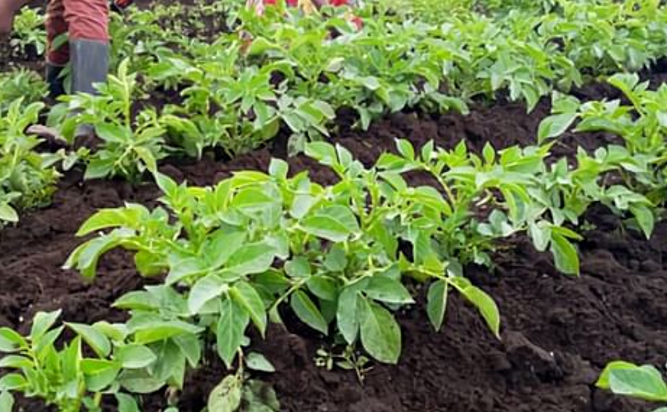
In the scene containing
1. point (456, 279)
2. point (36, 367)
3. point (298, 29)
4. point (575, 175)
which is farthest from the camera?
point (298, 29)

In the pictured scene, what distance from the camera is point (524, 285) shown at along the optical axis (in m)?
2.48

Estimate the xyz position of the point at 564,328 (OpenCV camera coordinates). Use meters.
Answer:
(0.56, 0.30, 2.35)

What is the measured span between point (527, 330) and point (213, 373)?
0.84 metres

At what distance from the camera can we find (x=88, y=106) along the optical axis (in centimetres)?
272

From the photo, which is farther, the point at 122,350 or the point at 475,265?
the point at 475,265

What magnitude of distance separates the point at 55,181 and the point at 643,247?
70.4 inches

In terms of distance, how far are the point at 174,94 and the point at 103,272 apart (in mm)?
1833

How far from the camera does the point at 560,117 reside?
8.72ft

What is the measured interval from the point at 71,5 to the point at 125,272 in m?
1.55

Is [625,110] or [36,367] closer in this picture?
[36,367]

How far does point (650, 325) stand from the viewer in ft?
8.14

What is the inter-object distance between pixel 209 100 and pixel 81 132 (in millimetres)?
460

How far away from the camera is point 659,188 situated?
2886 millimetres

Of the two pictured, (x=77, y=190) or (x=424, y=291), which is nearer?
(x=424, y=291)

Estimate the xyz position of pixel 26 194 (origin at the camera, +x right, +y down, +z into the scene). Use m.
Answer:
(-0.92, -0.03, 2.76)

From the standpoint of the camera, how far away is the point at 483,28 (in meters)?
3.91

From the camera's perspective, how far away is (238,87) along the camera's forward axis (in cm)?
296

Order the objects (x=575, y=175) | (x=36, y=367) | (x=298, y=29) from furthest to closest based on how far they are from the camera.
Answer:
1. (x=298, y=29)
2. (x=575, y=175)
3. (x=36, y=367)

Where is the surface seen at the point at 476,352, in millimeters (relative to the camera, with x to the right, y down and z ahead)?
(314, 321, 2140)

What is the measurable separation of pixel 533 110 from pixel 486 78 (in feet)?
1.24

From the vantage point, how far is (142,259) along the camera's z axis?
190 centimetres

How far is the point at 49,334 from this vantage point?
164 cm
